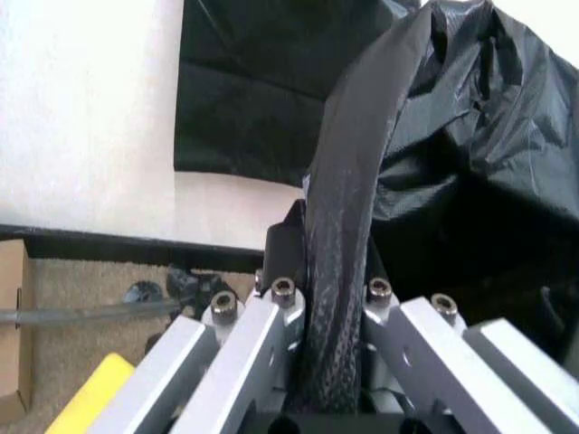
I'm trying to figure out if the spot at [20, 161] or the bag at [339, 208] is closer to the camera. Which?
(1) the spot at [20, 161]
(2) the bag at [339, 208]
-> (2)
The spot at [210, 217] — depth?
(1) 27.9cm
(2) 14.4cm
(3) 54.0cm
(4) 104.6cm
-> (3)
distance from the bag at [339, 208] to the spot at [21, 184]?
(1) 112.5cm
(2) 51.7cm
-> (2)
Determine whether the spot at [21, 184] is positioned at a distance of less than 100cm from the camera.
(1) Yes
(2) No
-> (1)
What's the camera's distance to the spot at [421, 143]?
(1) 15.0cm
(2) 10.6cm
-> (1)
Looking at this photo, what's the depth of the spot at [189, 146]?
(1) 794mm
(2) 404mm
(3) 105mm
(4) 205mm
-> (2)
